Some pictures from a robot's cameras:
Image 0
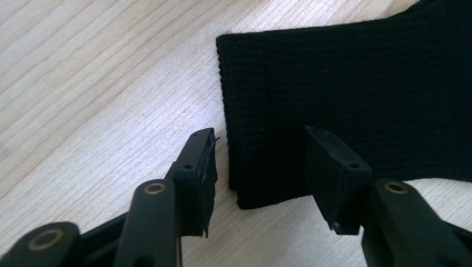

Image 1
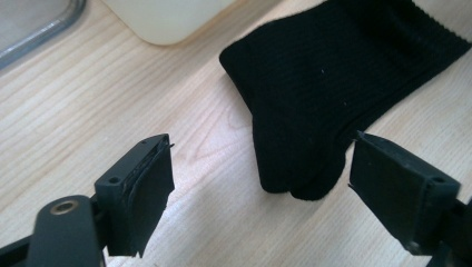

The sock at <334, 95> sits 5.5 in from the camera.
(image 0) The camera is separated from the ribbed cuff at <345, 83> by 4.6 in.
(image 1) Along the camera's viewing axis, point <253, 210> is 5.4 in out.
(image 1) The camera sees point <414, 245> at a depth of 2.6 in.
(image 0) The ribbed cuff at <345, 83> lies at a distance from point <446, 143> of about 2.2 in.
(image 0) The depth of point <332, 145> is 3.2 in.
